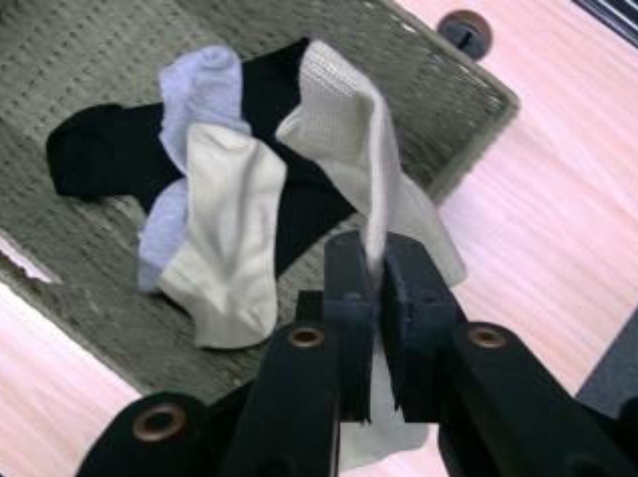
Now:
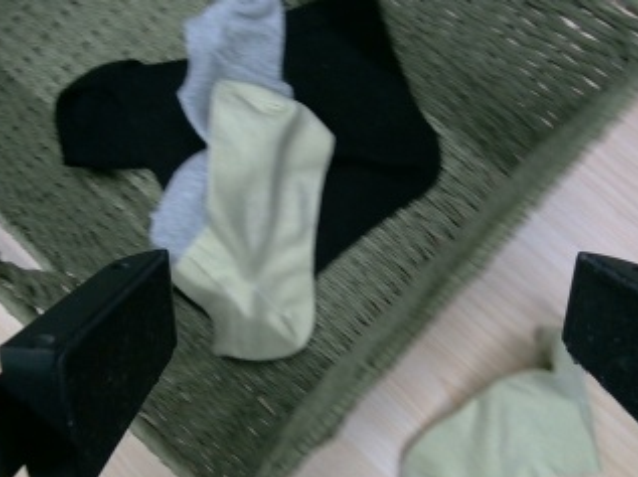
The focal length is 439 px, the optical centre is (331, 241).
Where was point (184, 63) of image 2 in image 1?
[160, 107]
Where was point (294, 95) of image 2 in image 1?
[252, 132]
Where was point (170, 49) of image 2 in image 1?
[145, 93]
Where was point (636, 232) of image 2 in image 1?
[521, 231]
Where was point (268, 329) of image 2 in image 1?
[240, 322]
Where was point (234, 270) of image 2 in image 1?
[211, 276]
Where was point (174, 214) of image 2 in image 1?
[157, 233]
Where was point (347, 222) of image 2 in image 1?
[300, 233]
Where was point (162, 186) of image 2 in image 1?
[144, 209]
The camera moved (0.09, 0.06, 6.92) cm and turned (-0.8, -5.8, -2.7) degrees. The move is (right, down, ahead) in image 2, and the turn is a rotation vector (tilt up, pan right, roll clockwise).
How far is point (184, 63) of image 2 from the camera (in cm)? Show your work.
Same point in image 1: (160, 107)
Lens distortion: small
With the camera's turn undone = (160, 107) rotated by (0.8, 5.8, 2.7) degrees = (215, 98)
Disparity in y = 98 - 63 = 35 px
Pixels from centre = 98 - 241 = -143 px
Depth = (focal length * move down - pixels from centre * move ahead) / disparity = (439 * 0.06 - (-143) * 6.92) / 35 = (26.34 - (-989.56)) / 35 = 1015.9 / 35 = 29.0 cm
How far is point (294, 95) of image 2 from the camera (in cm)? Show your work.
Same point in image 1: (252, 132)
Lens distortion: small
With the camera's turn undone = (252, 132) rotated by (0.8, 5.8, 2.7) degrees = (302, 124)
Disparity in y = 124 - 95 = 29 px
Pixels from centre = 124 - 241 = -117 px
Depth = (focal length * move down - pixels from centre * move ahead) / disparity = (439 * 0.06 - (-117) * 6.92) / 29 = (26.34 - (-809.64)) / 29 = 835.98 / 29 = 28.8 cm
